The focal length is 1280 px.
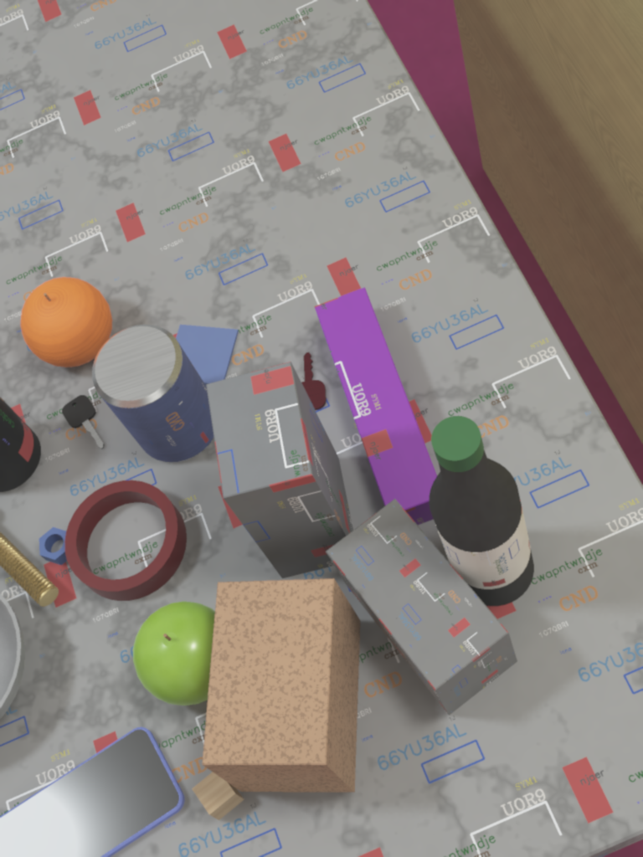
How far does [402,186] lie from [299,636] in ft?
1.506

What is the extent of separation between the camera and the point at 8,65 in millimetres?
1327

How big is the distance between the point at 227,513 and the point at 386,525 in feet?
0.554

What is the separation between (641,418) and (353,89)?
0.714m

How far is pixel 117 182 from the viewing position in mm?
1224

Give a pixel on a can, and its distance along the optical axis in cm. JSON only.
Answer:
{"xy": [155, 392], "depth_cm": 97.7}

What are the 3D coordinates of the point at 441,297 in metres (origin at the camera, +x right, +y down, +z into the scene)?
(0.102, -0.111, 1.087)

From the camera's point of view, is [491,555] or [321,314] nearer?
[491,555]

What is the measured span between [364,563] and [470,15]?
0.996m

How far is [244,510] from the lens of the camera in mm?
884

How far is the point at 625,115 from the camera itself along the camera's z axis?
1.215 meters

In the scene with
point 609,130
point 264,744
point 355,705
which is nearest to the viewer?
point 264,744

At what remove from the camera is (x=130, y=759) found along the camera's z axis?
95.9 centimetres

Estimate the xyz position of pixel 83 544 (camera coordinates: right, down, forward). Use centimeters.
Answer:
(-19.5, 9.5, 104.7)

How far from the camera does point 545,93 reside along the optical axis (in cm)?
146.7

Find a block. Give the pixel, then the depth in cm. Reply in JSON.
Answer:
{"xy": [217, 795], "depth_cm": 91.7}

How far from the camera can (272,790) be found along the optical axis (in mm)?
927

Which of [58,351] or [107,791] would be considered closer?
[107,791]

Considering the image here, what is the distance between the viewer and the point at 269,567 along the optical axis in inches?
39.86
